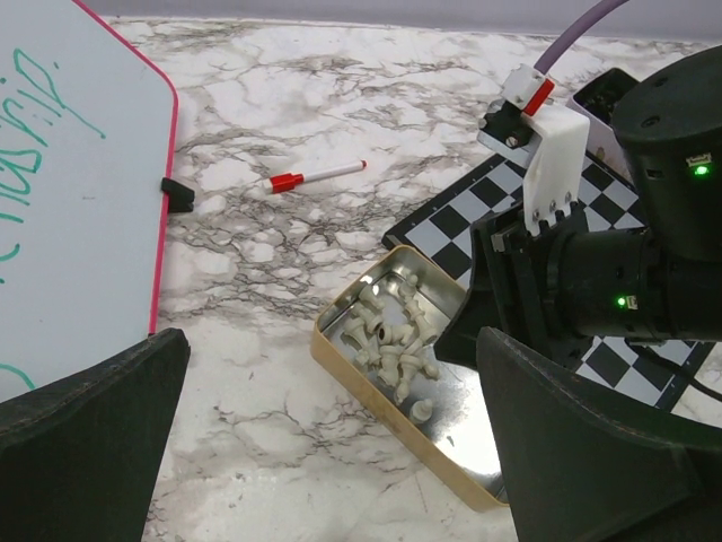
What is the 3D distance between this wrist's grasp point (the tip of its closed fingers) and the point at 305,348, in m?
0.27

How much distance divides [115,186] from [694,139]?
1.234ft

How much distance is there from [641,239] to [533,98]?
0.09 meters

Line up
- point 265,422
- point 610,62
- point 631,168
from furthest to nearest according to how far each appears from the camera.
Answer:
point 610,62
point 265,422
point 631,168

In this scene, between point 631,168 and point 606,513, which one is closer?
point 606,513

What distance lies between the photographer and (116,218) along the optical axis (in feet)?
1.23

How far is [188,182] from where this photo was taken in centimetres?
47.4

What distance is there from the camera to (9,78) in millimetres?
329

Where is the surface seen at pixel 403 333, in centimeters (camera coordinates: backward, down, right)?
(-41.6, 5.3, 3.6)

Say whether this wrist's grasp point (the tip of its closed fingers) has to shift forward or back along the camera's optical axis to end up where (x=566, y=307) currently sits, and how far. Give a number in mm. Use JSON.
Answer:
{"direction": "forward", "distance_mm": 105}

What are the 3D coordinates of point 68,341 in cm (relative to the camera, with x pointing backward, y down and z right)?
(-30.8, 4.5, -18.8)

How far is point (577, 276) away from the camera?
0.25 m

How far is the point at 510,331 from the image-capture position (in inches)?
10.95

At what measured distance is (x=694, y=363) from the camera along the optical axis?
444 millimetres

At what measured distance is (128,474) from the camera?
0.11 metres

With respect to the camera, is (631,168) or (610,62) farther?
(610,62)

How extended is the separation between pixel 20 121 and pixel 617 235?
0.38m

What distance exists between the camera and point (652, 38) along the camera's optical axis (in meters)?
0.76

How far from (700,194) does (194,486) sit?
0.34m

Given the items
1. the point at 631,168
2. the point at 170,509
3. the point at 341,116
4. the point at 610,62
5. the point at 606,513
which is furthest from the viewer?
the point at 610,62

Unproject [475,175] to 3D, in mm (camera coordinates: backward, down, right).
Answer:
(-519, -101, 121)

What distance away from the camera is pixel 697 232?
0.18 meters

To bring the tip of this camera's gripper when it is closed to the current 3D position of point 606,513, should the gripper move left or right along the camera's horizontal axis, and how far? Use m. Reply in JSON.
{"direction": "right", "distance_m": 0.048}

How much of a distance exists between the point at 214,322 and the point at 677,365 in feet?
1.34

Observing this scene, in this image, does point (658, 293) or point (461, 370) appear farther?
point (461, 370)

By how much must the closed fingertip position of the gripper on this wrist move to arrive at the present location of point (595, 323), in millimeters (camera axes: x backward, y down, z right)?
(-99, 6, 128)

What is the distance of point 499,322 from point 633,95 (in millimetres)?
145
